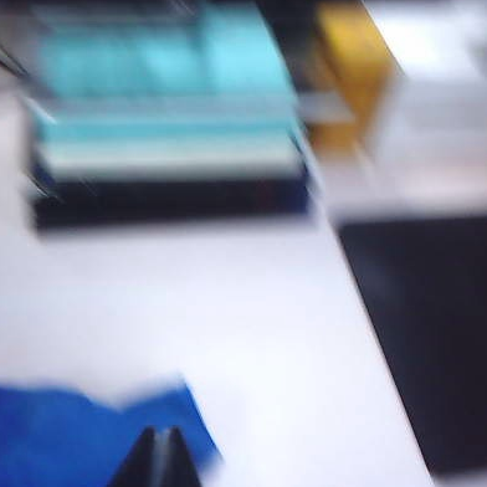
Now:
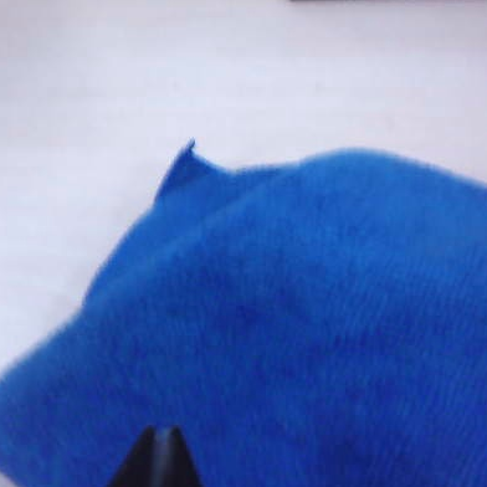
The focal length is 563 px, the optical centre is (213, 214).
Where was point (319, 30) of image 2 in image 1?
[55, 264]
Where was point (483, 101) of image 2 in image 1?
[139, 314]
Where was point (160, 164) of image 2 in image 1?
out of view
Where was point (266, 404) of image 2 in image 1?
out of view
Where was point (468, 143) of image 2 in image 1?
[129, 344]
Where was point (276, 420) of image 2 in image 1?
out of view
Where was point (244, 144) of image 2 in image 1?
[12, 358]
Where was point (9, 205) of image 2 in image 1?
out of view
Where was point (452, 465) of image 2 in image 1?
out of view
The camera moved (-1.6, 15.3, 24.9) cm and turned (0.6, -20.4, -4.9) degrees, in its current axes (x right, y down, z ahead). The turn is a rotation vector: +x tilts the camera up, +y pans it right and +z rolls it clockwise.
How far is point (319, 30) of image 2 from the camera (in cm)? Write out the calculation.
Match in image 1: (55, 264)
Lens distortion: small
With the camera's turn undone = (55, 264) rotated by (-0.6, 20.4, 4.9) degrees = (255, 263)
Parallax in y = 263 − 30 = 233 px
Pixels from centre = 263 − 214 = 49 px
Depth = (focal length × move down − pixels from centre × move ahead) / parallax = (563 × 15.3 − 49 × 24.9) / 233 = (8613.9 − 1220.1) / 233 = 7393.8 / 233 = 31.7 cm
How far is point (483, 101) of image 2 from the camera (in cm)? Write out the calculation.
Match in image 1: (139, 314)
Lens distortion: small
With the camera's turn undone = (139, 314) rotated by (-0.6, 20.4, 4.9) degrees = (333, 324)
Parallax in y = 324 − 101 = 223 px
Pixels from centre = 324 − 214 = 110 px
Depth = (focal length × move down − pixels from centre × move ahead) / parallax = (563 × 15.3 − 110 × 24.9) / 223 = (8613.9 − 2739) / 223 = 5874.9 / 223 = 26.3 cm
